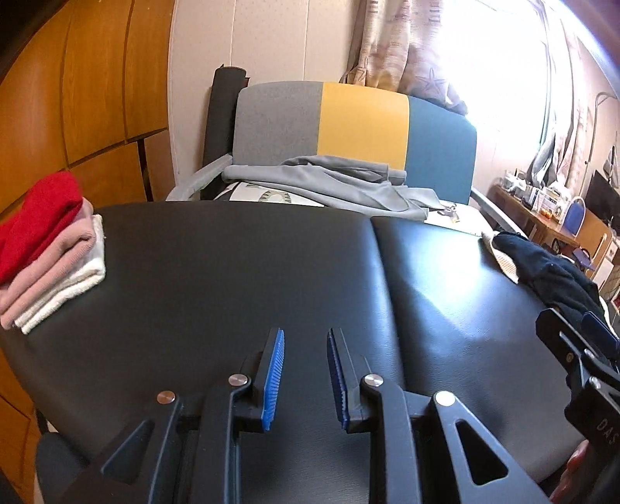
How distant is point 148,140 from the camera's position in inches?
35.77

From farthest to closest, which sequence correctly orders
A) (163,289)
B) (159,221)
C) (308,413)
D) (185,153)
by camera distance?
(185,153) > (159,221) > (163,289) > (308,413)

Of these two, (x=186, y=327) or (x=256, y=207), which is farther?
(x=256, y=207)

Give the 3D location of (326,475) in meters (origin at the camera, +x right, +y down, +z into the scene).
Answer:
(0.016, 0.152, 0.129)

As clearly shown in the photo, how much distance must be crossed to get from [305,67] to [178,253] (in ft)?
3.911

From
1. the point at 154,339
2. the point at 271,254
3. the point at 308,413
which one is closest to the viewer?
the point at 308,413

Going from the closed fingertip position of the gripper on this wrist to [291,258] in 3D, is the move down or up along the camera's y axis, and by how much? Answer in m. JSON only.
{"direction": "up", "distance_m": 0.051}

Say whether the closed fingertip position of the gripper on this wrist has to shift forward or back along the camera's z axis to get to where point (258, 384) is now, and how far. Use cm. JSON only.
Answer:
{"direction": "back", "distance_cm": 5.2}

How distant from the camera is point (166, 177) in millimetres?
1122

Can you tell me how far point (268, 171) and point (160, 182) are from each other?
718mm

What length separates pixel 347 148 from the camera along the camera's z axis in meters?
0.897

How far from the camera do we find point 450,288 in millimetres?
299

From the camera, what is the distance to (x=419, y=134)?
0.832 metres

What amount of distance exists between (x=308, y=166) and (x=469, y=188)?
785mm

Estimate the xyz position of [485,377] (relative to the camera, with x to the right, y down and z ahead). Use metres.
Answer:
(0.198, 0.117, 0.187)

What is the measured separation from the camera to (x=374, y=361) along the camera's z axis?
0.688ft

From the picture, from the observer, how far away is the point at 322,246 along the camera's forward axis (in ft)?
1.158

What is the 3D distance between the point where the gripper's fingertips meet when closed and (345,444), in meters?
0.107

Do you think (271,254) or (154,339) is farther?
(271,254)

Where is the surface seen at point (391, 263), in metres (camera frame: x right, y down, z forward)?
(0.126, -0.011, 0.335)

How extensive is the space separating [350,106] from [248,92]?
471 mm

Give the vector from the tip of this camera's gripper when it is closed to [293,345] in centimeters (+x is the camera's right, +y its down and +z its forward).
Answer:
(-1.1, 3.6, 8.9)

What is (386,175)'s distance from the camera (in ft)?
2.780

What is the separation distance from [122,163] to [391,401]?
1.240 m

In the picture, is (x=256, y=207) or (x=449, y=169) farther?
(x=449, y=169)

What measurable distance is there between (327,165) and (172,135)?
1.059m

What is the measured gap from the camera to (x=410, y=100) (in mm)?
781
